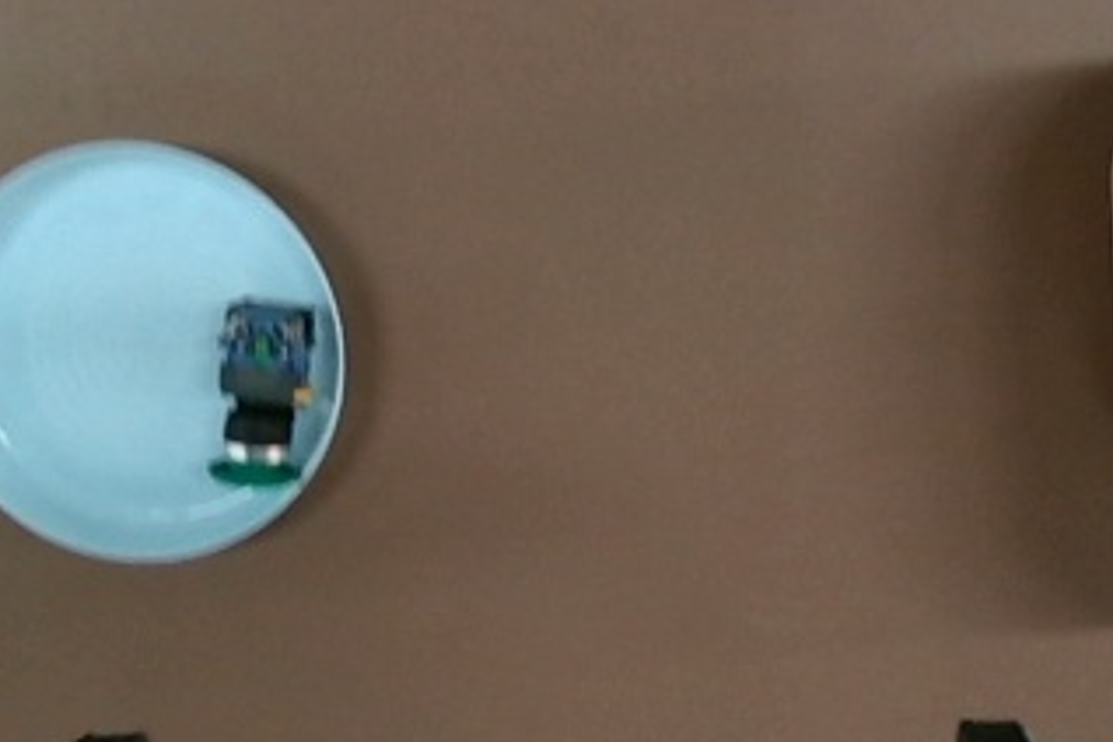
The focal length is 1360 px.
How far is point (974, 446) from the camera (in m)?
0.61
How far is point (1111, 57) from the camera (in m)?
0.58
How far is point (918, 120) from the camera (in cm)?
58.9
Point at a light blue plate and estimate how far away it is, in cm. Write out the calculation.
Position in the image: (89, 274)
Edges: (133, 141), (133, 561)
Size in the image = 561 - 141 = 420 px
Actual size ~ 18.7 cm
Depth = focal length * actual size / size in the image = 1360 * 18.7 / 420 = 60.6 cm
